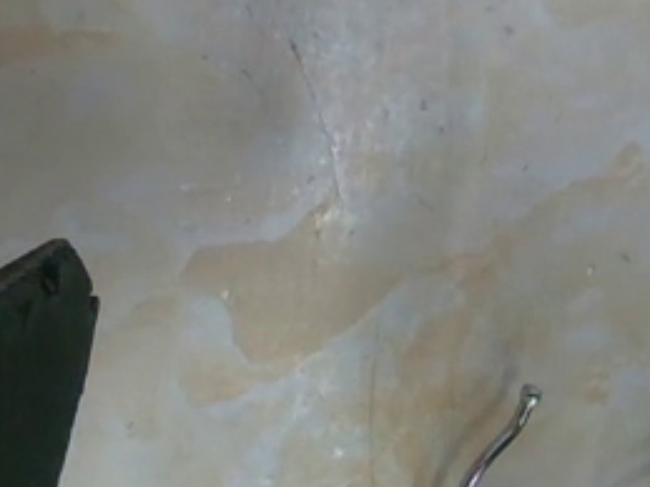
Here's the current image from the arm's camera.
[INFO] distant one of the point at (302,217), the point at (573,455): The point at (573,455).
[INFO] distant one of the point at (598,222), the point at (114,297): The point at (598,222).
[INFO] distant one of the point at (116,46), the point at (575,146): The point at (575,146).
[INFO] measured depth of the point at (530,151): 0.22 metres.
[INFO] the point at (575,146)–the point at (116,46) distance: 0.10 metres.
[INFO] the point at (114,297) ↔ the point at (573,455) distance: 0.11 metres.
